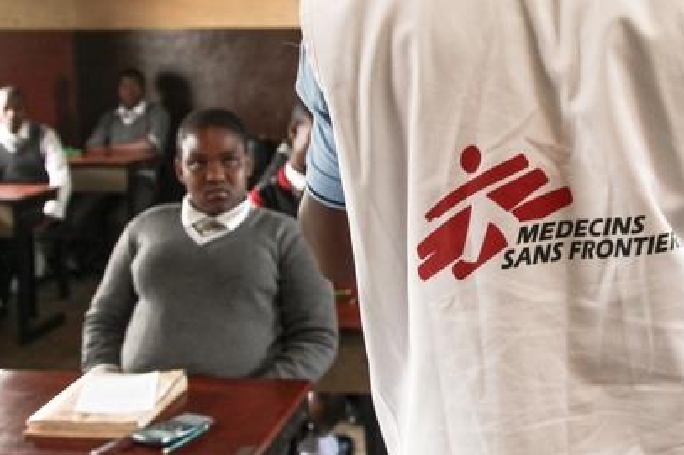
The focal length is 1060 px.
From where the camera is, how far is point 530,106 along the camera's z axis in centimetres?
79

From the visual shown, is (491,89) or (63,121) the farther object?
(63,121)

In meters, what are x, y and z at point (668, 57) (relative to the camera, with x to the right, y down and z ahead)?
(0.24, -0.13, 0.76)

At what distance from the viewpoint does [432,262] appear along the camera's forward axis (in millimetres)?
836

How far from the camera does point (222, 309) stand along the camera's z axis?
2495 millimetres

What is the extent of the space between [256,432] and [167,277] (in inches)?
23.9

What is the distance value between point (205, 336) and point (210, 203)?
305 mm

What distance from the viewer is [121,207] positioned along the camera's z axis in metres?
6.92

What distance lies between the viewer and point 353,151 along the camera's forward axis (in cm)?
88

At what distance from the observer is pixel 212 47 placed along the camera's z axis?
818cm

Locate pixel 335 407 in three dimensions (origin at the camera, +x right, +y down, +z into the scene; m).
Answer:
(-0.01, 0.54, 3.30)

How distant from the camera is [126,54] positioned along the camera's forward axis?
27.4 feet

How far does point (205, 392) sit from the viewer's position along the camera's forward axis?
223 cm

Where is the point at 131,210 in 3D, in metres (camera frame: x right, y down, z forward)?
(-1.25, -0.11, 6.87)

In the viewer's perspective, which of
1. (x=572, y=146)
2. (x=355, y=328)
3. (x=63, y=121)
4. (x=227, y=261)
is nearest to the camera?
(x=572, y=146)

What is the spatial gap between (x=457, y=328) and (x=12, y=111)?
5.81 metres

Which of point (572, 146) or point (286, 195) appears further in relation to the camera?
point (286, 195)

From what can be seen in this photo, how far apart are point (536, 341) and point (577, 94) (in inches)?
7.5

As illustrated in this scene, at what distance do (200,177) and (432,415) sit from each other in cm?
174

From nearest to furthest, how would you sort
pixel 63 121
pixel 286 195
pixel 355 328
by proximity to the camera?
pixel 355 328
pixel 286 195
pixel 63 121

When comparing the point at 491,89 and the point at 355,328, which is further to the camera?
the point at 355,328

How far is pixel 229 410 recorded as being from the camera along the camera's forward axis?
2.12 m

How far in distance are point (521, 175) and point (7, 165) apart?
5.80 meters
